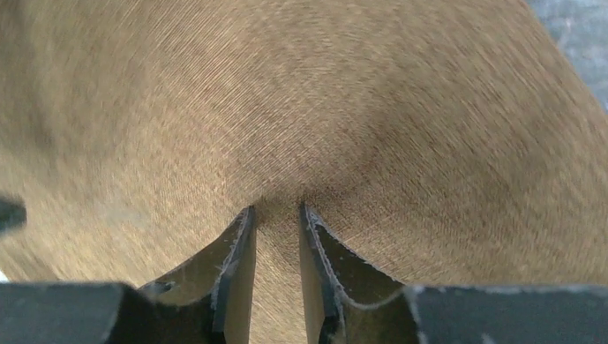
- From where the camera is, is the spot at pixel (461,18) the more distant one compared to the spot at pixel (145,149)? Answer yes or no.
- no
- In this picture, how far from the camera is the spot at pixel (503,198)? (Unit: meters) Reply in plain English.
- 0.138 metres from the camera.
- How far back from the lens is the spot at pixel (129,25)? (Unit: meters) Reply in plain English.
- I'd say 0.143 metres.
- If you stretched a string from the spot at pixel (273,329) straight to the spot at pixel (503,198), how long would it be? (Unit: meters) Reply in plain English.
- That's roughly 0.109 metres.
- Could you check which is nearer to the camera, the spot at pixel (273,329) or the spot at pixel (326,58)? Reply in plain English.
- The spot at pixel (326,58) sits closer.
- How far is the spot at pixel (297,168) from where the picture was taken? (Unit: meters) Reply in plain English.
- The depth is 0.148 metres.
